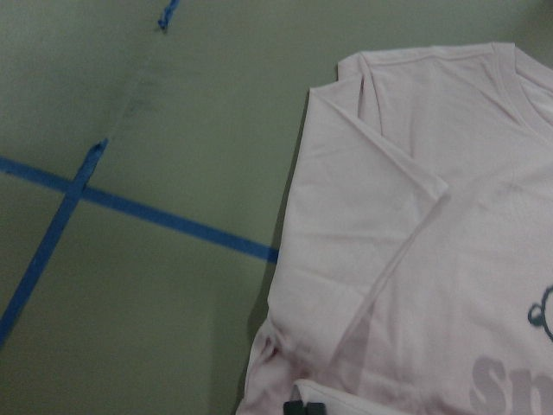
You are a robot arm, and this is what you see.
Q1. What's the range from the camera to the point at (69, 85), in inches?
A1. I'd estimate 12.2 inches.

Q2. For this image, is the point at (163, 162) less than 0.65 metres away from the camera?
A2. Yep

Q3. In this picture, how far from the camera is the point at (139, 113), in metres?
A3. Maybe 0.307 metres.

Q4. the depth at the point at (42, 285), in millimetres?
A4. The point at (42, 285) sits about 259 millimetres away.

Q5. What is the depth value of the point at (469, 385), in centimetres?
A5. Roughly 26.8 centimetres.

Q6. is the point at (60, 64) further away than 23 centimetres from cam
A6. Yep

